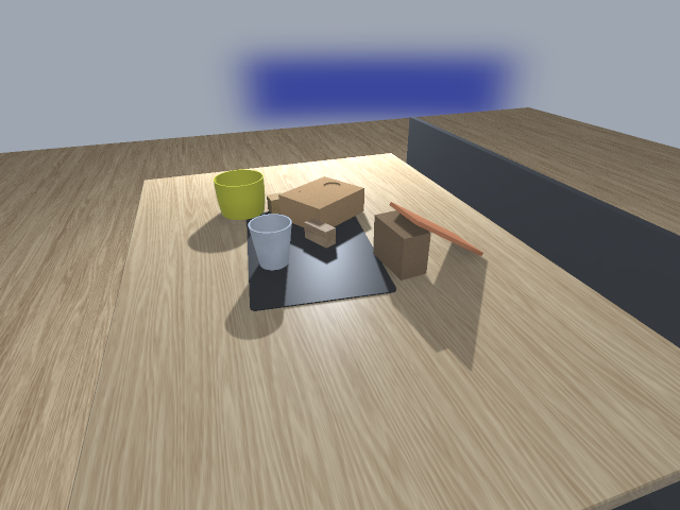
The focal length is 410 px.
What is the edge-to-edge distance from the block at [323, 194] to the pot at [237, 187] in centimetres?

5.4

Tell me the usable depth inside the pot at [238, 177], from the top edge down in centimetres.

8.7

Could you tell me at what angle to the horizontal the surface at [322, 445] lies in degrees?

0

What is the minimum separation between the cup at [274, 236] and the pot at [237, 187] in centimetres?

18.4

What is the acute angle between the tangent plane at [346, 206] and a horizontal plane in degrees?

90

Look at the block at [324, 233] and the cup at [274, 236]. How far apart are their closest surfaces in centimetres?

8.1

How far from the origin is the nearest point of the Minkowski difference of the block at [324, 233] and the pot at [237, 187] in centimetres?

17.3

